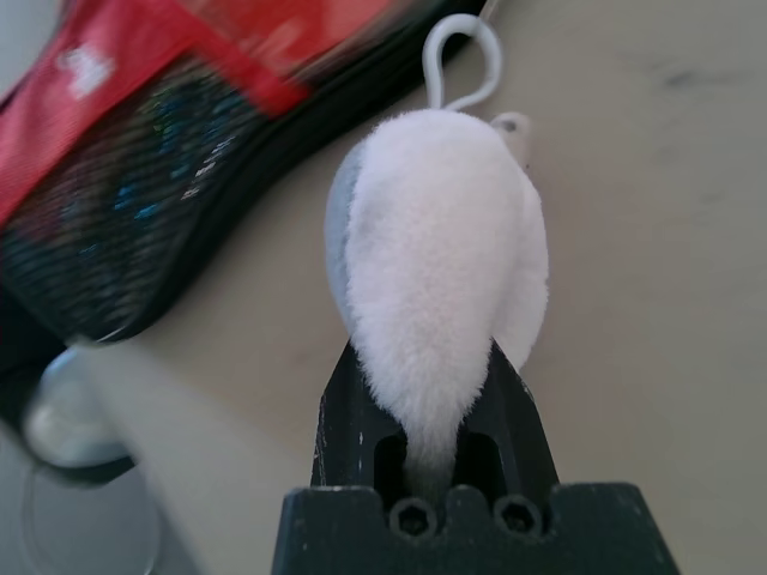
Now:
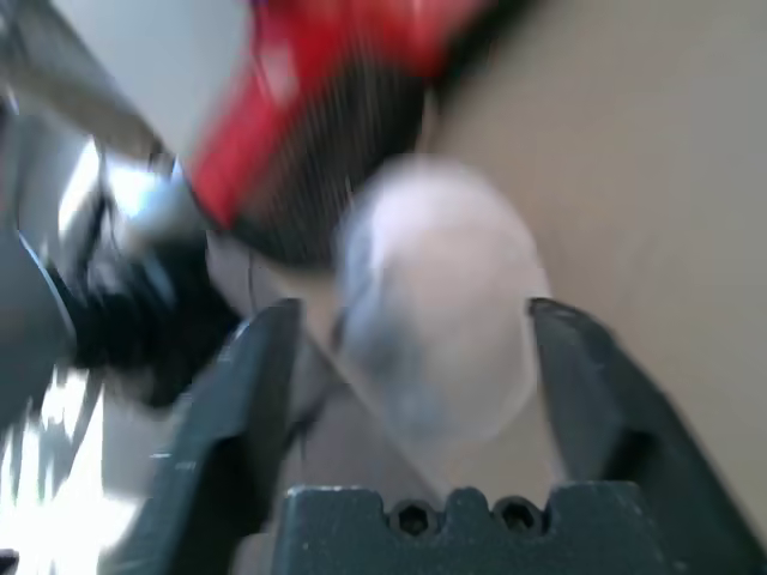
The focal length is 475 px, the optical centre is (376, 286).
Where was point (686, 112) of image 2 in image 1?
[555, 261]
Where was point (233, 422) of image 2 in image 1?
on the gripper
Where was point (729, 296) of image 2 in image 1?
[569, 469]
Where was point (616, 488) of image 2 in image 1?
on the gripper
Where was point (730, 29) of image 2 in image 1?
[605, 185]
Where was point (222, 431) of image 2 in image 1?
on the gripper
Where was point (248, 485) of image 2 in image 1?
on the gripper
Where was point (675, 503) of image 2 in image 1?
on the gripper
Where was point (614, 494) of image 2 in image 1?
on the gripper
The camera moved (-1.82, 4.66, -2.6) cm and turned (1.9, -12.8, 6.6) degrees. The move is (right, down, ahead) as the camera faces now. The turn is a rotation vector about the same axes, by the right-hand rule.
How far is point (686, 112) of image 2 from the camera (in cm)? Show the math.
Same point in image 1: (555, 261)
Lens distortion: small
With the camera's turn undone = (555, 261) rotated by (-1.9, 12.8, -6.6) degrees = (685, 245)
Parallax in y = 245 − 112 = 133 px
Pixels from centre = 245 − 286 = -41 px
Depth = (focal length × move down − pixels from centre × move ahead) / parallax = (475 × 4.66 − (-41) × (-2.6)) / 133 = (2213.5 − 106.6) / 133 = 2106.9 / 133 = 15.8 cm
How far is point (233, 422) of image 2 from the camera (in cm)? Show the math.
Same point in image 1: it moves with the camera, so can't triangulate
Depth ≈ 8.2 cm
